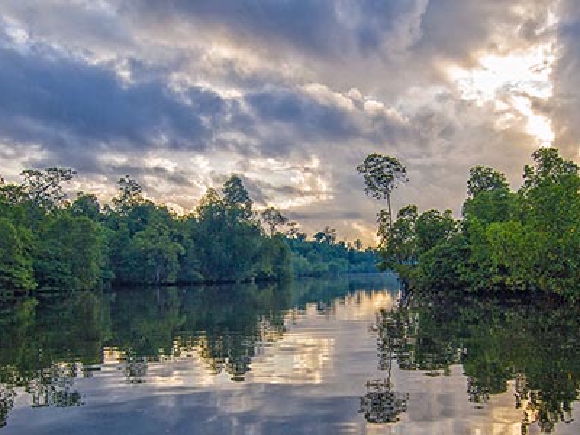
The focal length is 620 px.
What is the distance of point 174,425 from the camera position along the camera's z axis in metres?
11.6

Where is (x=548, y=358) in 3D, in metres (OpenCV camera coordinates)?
(7.60, 4.16, 17.70)

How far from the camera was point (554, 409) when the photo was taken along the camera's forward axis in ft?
38.3

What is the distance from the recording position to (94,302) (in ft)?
198

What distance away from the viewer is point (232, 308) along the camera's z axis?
1872 inches

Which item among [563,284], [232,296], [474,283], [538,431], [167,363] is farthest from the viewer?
[232,296]

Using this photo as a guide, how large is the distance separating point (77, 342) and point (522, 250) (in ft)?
101

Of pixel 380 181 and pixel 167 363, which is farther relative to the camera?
pixel 380 181

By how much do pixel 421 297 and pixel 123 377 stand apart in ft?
146

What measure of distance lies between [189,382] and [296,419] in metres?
5.15

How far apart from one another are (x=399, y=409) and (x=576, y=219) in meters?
33.5

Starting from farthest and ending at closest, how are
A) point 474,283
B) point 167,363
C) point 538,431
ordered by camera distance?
1. point 474,283
2. point 167,363
3. point 538,431

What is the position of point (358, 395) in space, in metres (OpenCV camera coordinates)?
(1.56, 4.02, 13.85)

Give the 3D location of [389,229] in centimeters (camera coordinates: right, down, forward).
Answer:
(1186, 147, 7279)

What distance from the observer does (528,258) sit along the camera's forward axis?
42.2 metres

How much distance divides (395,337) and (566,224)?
869 inches

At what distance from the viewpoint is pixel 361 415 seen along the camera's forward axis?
11880mm

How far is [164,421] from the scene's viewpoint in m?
11.9

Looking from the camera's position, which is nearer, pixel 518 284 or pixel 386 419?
pixel 386 419

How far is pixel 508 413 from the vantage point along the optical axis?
11.5 m

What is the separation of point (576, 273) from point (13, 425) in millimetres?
36047

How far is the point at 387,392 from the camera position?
45.9ft

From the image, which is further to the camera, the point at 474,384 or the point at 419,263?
the point at 419,263
